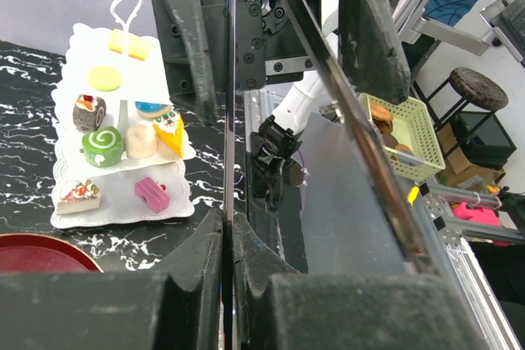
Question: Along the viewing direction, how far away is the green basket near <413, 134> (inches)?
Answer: Looks like 37.9in.

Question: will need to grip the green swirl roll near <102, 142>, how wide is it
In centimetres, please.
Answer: 5.8cm

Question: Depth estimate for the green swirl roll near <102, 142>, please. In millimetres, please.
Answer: 465mm.

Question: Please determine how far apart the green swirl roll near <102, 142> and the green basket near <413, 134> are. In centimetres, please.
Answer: About 90.6cm.

